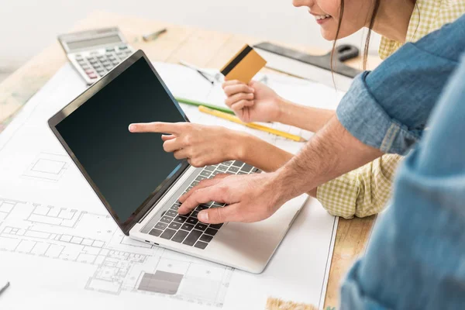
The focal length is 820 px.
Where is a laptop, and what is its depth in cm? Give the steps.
Position in the image: (155, 171)
Edges: (80, 94), (260, 271)
Size in pixels = sqrt((260 - 80)**2 + (271 - 94)**2) = 252 px
Physical size ~ 35.1 cm
Distance = focal length * physical size / size in pixels = 820 * 35.1 / 252 = 114.2 cm
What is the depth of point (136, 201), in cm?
114.2
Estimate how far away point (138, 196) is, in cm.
114.8
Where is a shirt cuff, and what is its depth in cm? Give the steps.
Position in the image: (372, 120)
Edges: (346, 94), (404, 153)
Size in pixels = sqrt((404 - 346)**2 + (153 - 94)**2) = 83 px
Physical size ~ 9.9 cm
Distance = focal length * physical size / size in pixels = 820 * 9.9 / 83 = 97.8 cm
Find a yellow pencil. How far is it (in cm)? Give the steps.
Position in the image: (249, 124)
Edges: (198, 108), (305, 140)
Size in pixels = sqrt((305 - 198)**2 + (140 - 108)**2) = 112 px
Physical size ~ 19.5 cm
Distance = focal length * physical size / size in pixels = 820 * 19.5 / 112 = 142.8 cm
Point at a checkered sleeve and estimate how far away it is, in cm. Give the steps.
Position in the image: (360, 189)
Edges: (325, 208), (401, 157)
Size in pixels = sqrt((401 - 325)**2 + (208 - 157)**2) = 92 px
Physical size ~ 13.3 cm
Distance = focal length * physical size / size in pixels = 820 * 13.3 / 92 = 118.5 cm
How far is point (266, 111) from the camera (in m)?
1.400
